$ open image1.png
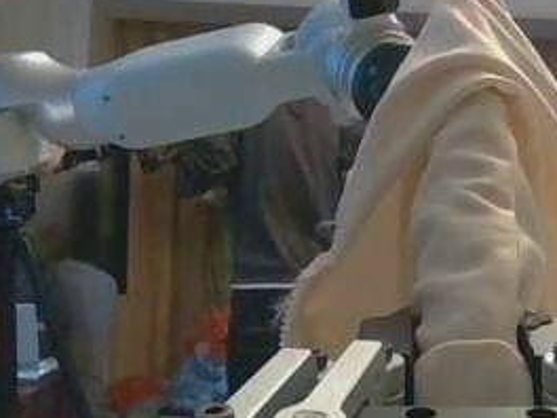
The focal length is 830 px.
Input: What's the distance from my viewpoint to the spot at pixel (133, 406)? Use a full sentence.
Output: From the lens, the spot at pixel (133, 406) is about 429.0 cm away.
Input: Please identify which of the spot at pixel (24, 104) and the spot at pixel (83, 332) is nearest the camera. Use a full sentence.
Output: Of the spot at pixel (83, 332) and the spot at pixel (24, 104), the one nearer the lens is the spot at pixel (24, 104).
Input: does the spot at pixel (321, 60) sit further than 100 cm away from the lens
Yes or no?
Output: No
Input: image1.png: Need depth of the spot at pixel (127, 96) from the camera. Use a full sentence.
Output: Relative to the camera, the spot at pixel (127, 96) sits at a depth of 71.5 cm.
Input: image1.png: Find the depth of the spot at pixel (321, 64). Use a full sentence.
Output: The spot at pixel (321, 64) appears at a camera distance of 66.1 cm.
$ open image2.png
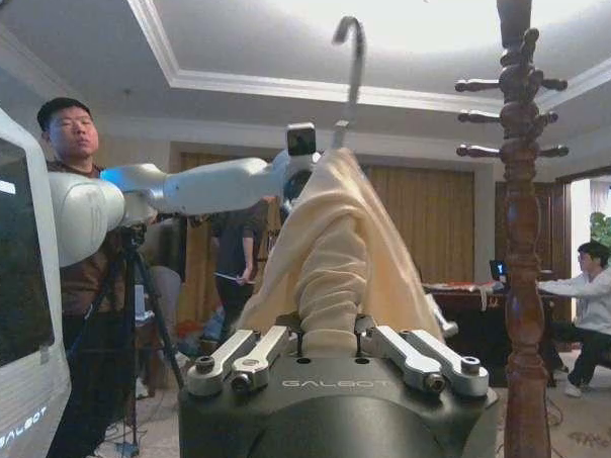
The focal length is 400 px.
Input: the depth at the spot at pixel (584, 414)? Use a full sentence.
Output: Seen from the camera, the spot at pixel (584, 414) lies at a depth of 277.4 cm.
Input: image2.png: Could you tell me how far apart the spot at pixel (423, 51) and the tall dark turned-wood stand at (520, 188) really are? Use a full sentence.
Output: The straight-line distance between the spot at pixel (423, 51) and the tall dark turned-wood stand at (520, 188) is 240.2 cm.
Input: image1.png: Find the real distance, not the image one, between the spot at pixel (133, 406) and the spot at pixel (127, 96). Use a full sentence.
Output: A string stretched from the spot at pixel (133, 406) to the spot at pixel (127, 96) would measure 376.7 cm.
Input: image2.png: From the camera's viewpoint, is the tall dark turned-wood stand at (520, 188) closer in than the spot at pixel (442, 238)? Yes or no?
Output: Yes
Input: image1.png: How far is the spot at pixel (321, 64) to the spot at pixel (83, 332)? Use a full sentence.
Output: The estimated distance from the spot at pixel (83, 332) to the spot at pixel (321, 64) is 331.7 cm.
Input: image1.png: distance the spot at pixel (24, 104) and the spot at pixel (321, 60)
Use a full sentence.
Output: From the spot at pixel (24, 104) to the spot at pixel (321, 60) it is 25.6 cm.
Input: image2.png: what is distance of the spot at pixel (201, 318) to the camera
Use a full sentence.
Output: The spot at pixel (201, 318) sits 485.1 cm from the camera.
